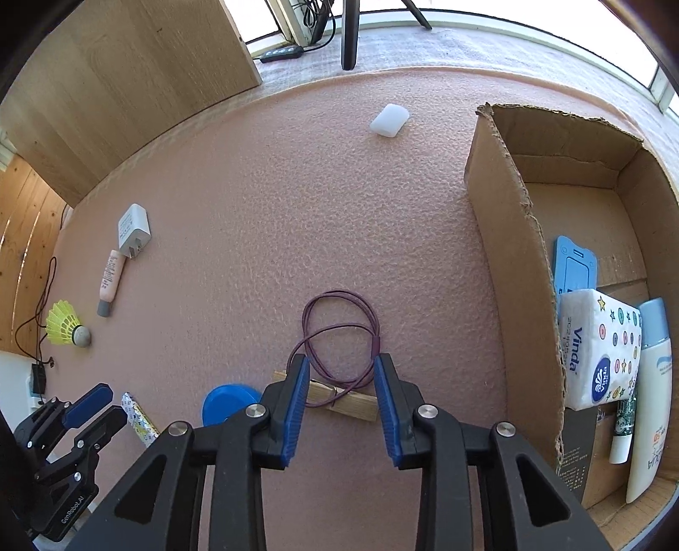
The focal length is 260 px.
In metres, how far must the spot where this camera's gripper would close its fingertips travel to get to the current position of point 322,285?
0.05

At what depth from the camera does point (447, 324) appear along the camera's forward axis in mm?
133

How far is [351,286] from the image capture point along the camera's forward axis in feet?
0.49

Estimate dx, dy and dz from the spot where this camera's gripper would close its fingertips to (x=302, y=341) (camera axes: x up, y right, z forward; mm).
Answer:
(9, -23, 18)

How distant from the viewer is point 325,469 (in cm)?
12.7

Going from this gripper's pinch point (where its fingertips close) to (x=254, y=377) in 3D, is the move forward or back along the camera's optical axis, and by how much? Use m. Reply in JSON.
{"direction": "forward", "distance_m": 0.020}

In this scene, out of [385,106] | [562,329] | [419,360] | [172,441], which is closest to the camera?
[172,441]

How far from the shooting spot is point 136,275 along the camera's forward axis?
0.659ft

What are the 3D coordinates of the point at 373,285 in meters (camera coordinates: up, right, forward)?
(0.005, 0.018, 0.147)

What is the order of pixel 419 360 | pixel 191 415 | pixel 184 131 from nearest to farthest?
1. pixel 419 360
2. pixel 191 415
3. pixel 184 131

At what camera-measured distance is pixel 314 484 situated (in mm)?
126

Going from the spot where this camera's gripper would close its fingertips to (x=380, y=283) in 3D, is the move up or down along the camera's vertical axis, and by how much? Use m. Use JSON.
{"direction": "up", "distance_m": 0.043}

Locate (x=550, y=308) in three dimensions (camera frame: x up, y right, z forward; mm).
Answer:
(-5, 69, 66)

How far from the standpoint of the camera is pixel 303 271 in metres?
0.16

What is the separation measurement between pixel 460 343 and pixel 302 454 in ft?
0.36

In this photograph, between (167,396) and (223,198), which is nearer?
(167,396)

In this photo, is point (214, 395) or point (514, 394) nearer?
point (514, 394)

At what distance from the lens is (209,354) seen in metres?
0.16

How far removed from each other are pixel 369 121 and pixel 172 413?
28.1 cm

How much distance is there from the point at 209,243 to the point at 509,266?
0.20m

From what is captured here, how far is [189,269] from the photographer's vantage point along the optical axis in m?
0.18

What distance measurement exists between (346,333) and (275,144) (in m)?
0.17

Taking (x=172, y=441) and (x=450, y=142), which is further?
(x=450, y=142)

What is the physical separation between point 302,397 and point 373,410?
0.05 m

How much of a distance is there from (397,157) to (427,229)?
2.41 inches

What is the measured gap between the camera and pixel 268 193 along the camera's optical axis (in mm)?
181

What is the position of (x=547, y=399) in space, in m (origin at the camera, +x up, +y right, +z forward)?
(-0.038, 0.074, 0.066)
